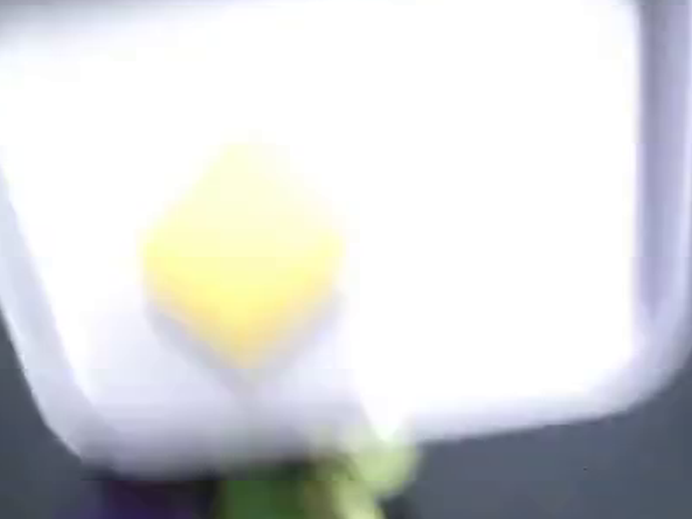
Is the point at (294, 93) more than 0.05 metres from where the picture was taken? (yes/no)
yes
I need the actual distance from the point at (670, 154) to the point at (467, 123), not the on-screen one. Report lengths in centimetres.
Somewhere around 4.0 centimetres.
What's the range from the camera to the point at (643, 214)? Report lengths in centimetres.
Looks like 11.9 centimetres.
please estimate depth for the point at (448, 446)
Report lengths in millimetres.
The camera is 133 millimetres from the point at (448, 446).
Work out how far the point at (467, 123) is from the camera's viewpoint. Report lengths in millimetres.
I'd estimate 118 millimetres.
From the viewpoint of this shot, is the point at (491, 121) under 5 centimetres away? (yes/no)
no
